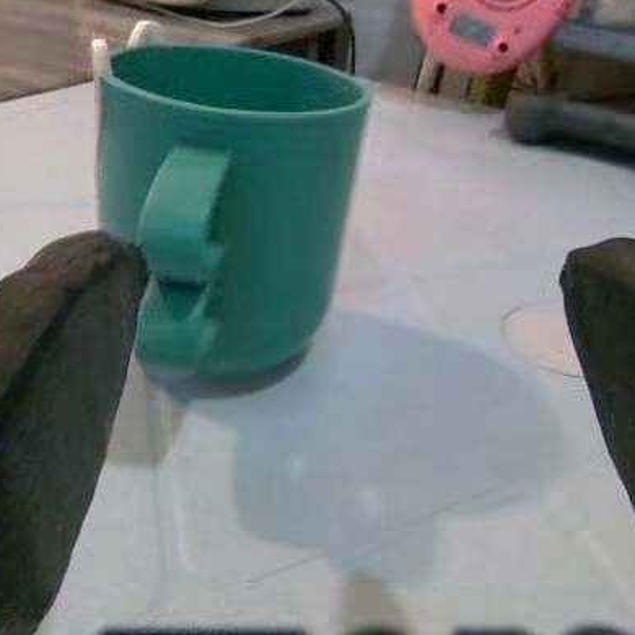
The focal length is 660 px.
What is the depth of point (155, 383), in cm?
21.1
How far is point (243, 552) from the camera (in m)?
0.163
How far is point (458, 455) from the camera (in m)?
0.204
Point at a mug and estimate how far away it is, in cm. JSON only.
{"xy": [233, 202], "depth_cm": 17.0}
